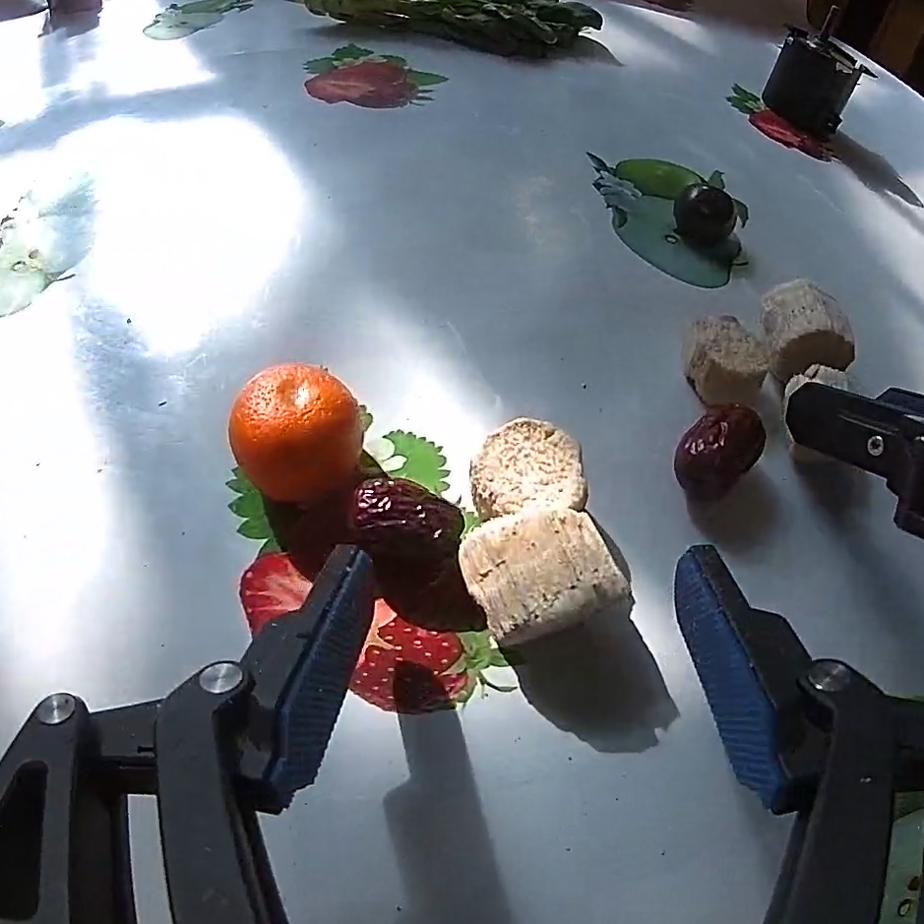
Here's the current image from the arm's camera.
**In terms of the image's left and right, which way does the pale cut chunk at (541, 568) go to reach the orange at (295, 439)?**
left

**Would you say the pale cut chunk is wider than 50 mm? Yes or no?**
no

